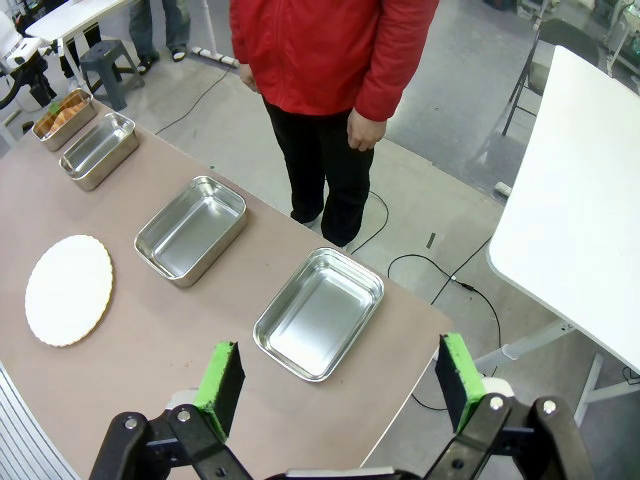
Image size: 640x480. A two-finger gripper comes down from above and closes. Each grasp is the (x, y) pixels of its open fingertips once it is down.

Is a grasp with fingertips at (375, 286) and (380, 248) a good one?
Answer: No

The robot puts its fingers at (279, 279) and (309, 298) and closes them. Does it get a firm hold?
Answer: Yes

